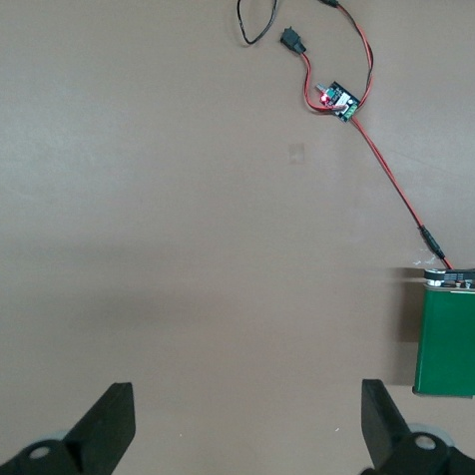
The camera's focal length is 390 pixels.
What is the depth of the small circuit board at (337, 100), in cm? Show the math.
Actual span ≈ 6.4 cm
Edge pixels: (318, 85), (354, 113)
Apparent span = √((354 - 318)² + (113 - 85)²) = 46 px
Depth = focal length · actual span / apparent span = 390 · 6.4 / 46 = 54.3 cm
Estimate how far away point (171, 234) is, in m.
0.573
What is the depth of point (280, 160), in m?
0.564
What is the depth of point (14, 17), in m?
0.529
